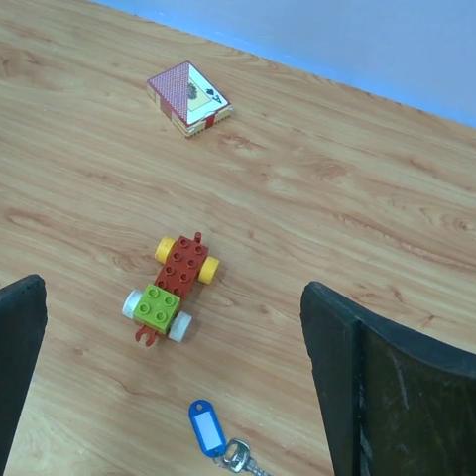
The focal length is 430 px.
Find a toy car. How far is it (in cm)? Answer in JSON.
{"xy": [152, 304], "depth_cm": 37.4}
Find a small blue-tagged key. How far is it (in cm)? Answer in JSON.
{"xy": [201, 412], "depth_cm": 37.8}
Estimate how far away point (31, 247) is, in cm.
44.2
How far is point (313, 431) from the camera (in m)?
0.377
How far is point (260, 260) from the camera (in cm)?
44.8
